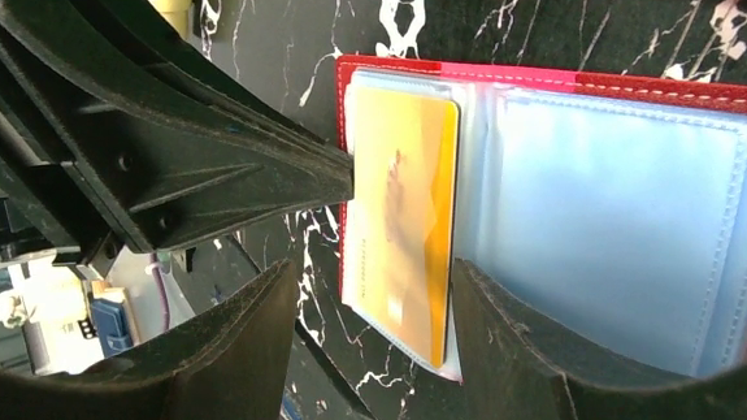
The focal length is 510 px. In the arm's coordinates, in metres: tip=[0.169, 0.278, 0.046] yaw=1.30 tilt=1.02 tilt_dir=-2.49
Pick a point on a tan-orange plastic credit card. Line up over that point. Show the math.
Tan-orange plastic credit card: pixel (399, 221)
Where the gripper would land: (427, 253)
Error right in the image ≈ -0.014 m
Error up in the image ≈ 0.006 m
Image right, in the arm's axes = (cos(yaw), sin(yaw)) = (cos(1.30), sin(1.30)) = (0.267, 0.964)
Image up, in the arm's axes = (-sin(yaw), cos(yaw)) = (-0.964, 0.267)
Move = error right * image right + error up * image up = -0.014 * (0.267, 0.964) + 0.006 * (-0.964, 0.267) = (-0.010, -0.012) m
New position = tip + move = (0.169, 0.278) + (-0.010, -0.012) = (0.159, 0.266) m
Distance to move = sqrt((-0.010)^2 + (-0.012)^2) = 0.016 m
Lined up to begin with (within 0.02 m)? 0.016 < 0.02, so yes
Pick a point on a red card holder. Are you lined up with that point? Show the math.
Red card holder: pixel (725, 98)
Where the gripper would land: (427, 253)
Error right in the image ≈ 0.071 m
Error up in the image ≈ 0.055 m
Image right, in the arm's axes = (cos(yaw), sin(yaw)) = (cos(1.30), sin(1.30)) = (0.267, 0.964)
Image up, in the arm's axes = (-sin(yaw), cos(yaw)) = (-0.964, 0.267)
Move = error right * image right + error up * image up = 0.071 * (0.267, 0.964) + 0.055 * (-0.964, 0.267) = (-0.034, 0.083) m
New position = tip + move = (0.169, 0.278) + (-0.034, 0.083) = (0.135, 0.361) m
Distance to move = sqrt((-0.034)^2 + 0.083^2) = 0.090 m
Lined up (within 0.02 m)? 0.090 >= 0.02, so no
